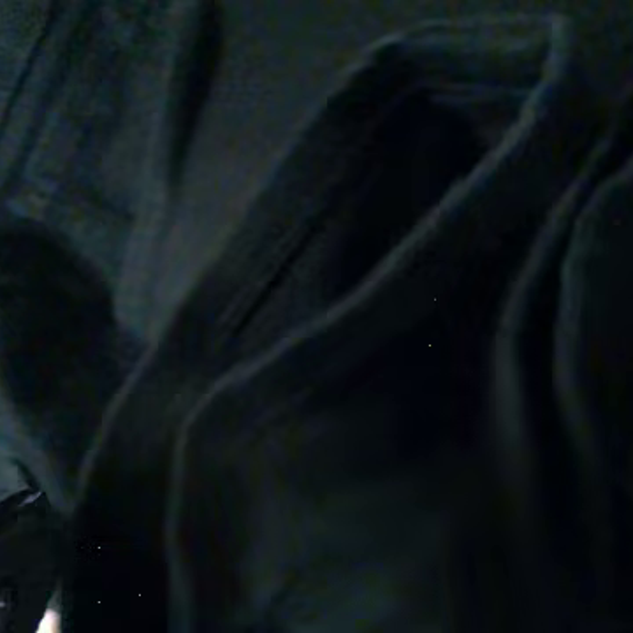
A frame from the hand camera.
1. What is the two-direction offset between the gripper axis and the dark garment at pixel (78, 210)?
Left 3.0 inches and up 1.1 inches.
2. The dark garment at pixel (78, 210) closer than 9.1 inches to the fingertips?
Yes.
